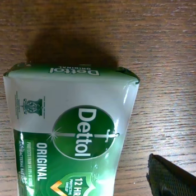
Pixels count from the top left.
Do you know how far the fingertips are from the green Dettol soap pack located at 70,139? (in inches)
approx. 0.9 in

